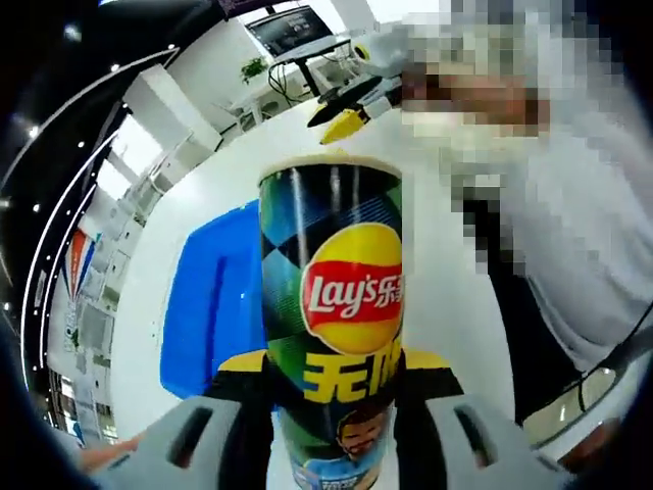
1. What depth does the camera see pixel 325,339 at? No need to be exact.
3 inches, roughly.
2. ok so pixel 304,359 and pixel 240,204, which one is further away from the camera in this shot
It would be pixel 240,204.
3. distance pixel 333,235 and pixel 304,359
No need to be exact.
Just about 2 inches.
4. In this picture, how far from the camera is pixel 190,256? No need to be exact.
10 inches, roughly.
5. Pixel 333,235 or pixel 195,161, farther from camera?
Pixel 195,161, by depth.
